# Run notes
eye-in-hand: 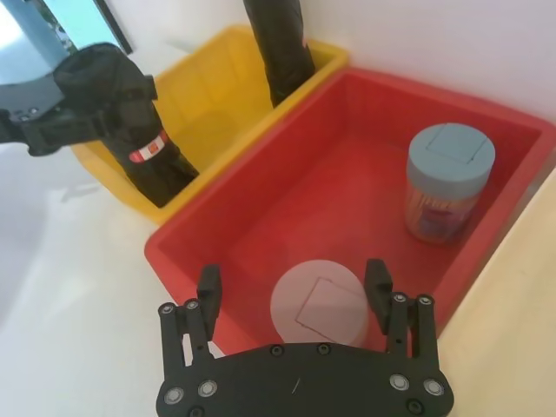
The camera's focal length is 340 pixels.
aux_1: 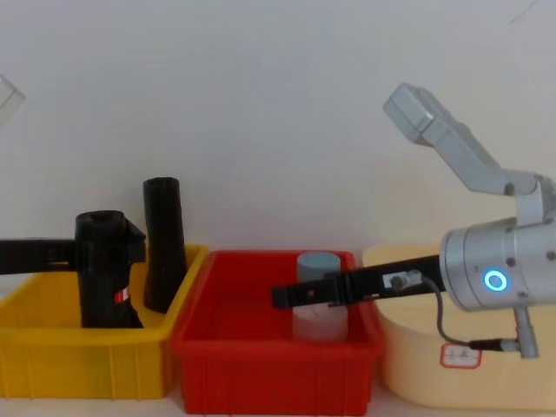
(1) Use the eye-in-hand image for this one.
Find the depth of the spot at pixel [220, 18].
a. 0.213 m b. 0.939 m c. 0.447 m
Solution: c.
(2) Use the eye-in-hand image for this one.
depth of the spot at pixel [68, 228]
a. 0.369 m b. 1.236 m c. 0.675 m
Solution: a.
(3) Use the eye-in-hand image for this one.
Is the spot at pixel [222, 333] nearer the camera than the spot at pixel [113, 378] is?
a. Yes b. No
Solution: a.
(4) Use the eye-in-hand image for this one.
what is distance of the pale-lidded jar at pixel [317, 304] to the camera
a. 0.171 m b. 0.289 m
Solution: a.
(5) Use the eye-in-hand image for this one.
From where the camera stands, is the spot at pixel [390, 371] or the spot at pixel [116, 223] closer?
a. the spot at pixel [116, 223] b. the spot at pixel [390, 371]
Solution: b.
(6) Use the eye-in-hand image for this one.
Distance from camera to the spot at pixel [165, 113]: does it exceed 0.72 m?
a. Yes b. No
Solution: b.
